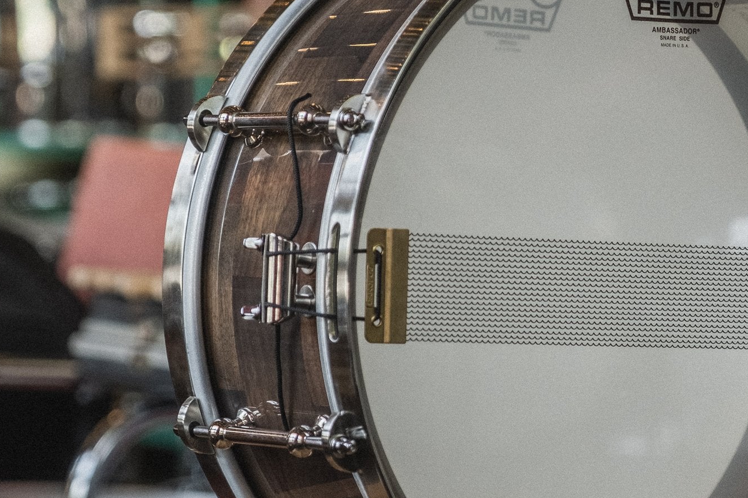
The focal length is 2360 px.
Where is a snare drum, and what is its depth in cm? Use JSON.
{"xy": [579, 288], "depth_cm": 122.4}
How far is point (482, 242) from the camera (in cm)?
119.5
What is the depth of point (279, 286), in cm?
116.0
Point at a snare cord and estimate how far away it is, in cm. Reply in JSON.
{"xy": [292, 236], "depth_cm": 117.6}
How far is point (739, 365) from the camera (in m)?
1.28
